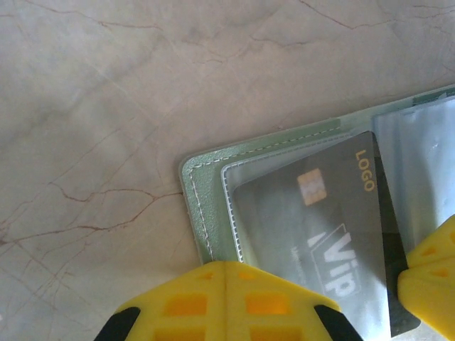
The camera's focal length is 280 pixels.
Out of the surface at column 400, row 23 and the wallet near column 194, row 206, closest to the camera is the wallet near column 194, row 206.
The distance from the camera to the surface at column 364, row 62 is four inches.
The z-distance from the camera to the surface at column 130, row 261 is three inches.
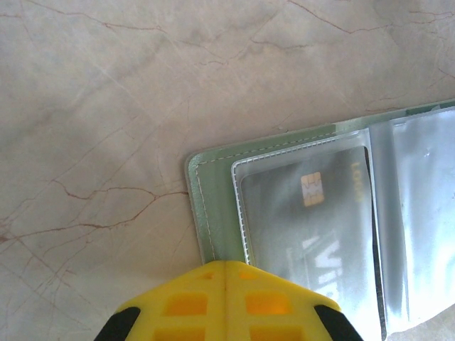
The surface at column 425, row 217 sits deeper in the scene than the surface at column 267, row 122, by one inch.
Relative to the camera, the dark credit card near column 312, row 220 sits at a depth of four inches.
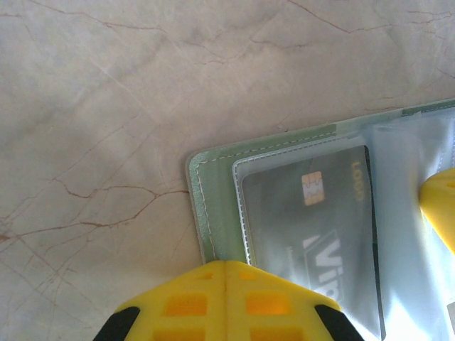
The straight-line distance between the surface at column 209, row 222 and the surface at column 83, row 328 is two inches.
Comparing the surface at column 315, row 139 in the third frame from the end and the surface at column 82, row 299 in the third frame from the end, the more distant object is the surface at column 315, row 139 in the third frame from the end.
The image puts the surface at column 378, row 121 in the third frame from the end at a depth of four inches.
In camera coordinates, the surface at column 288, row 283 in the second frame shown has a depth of three inches.
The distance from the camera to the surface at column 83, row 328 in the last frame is three inches.
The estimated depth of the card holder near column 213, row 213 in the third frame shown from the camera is four inches.
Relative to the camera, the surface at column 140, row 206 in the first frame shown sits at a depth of three inches.
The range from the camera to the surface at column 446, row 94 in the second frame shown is five inches.
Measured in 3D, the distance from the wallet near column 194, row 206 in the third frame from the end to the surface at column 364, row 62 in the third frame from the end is three inches.
